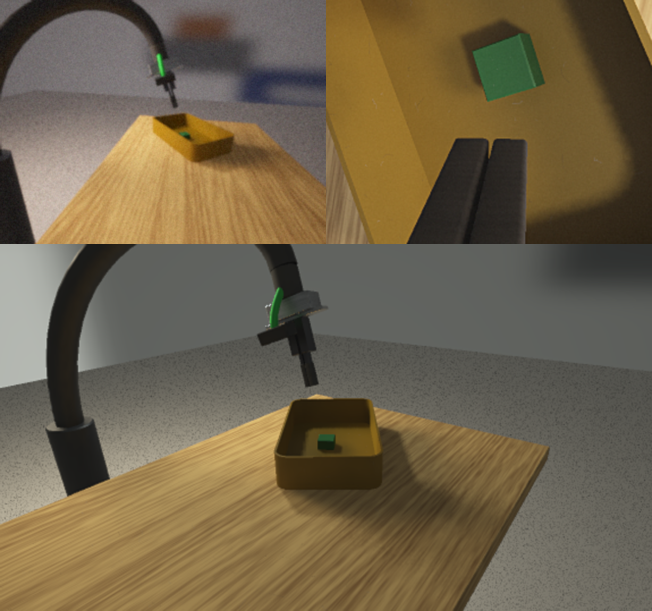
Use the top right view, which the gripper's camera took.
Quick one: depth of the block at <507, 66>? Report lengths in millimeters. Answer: 190 mm
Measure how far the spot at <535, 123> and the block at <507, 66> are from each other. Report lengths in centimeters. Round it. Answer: 4 cm
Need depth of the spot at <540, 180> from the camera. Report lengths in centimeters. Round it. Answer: 22 cm
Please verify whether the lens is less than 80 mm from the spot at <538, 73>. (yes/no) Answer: No
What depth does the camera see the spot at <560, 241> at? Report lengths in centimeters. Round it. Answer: 22 cm
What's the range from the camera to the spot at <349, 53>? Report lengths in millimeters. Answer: 226 mm
